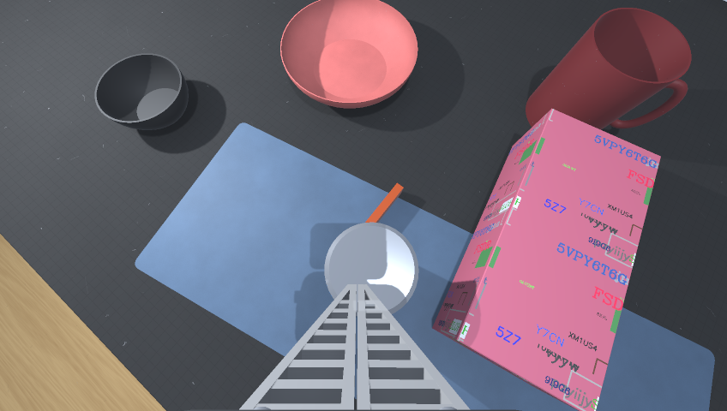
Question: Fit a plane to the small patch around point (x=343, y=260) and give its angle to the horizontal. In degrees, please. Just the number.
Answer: 0

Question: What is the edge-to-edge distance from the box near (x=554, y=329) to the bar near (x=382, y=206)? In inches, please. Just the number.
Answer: 3.9

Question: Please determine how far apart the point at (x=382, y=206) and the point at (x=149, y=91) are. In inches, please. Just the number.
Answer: 14.0

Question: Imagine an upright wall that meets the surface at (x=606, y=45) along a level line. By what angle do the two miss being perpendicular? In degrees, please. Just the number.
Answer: 90

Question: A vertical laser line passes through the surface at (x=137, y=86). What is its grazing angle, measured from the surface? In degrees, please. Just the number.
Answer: 35

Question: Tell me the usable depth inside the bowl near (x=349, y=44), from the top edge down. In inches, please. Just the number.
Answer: 1.5

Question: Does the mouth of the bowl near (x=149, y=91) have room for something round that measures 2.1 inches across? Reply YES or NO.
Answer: YES

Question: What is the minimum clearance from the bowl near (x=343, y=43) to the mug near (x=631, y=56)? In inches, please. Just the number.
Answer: 6.5

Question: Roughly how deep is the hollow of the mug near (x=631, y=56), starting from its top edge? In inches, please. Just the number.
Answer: 4.5

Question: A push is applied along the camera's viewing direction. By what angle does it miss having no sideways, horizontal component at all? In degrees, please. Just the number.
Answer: 17

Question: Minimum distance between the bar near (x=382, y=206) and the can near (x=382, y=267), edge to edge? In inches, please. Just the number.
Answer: 0.4

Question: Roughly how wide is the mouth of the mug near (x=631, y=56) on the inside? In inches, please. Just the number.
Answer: 3.6

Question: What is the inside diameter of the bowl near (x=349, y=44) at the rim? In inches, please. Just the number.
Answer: 6.9

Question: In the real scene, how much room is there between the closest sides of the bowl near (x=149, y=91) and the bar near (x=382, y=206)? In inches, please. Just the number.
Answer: 10.5

